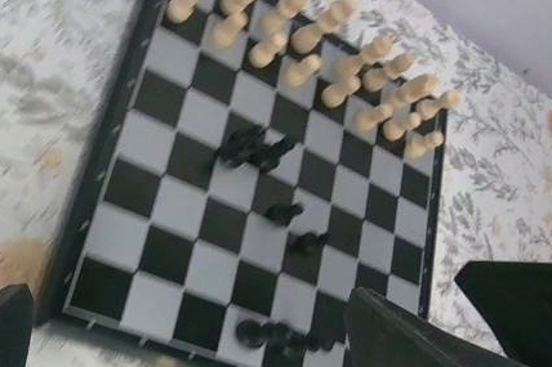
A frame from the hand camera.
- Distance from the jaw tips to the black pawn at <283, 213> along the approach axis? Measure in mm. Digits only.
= 165
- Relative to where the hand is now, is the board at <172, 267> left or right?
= left
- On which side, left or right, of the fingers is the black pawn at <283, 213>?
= right
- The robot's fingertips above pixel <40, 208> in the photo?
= no
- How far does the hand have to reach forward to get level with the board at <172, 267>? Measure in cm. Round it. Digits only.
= 12
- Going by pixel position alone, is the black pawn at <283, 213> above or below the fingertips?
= above
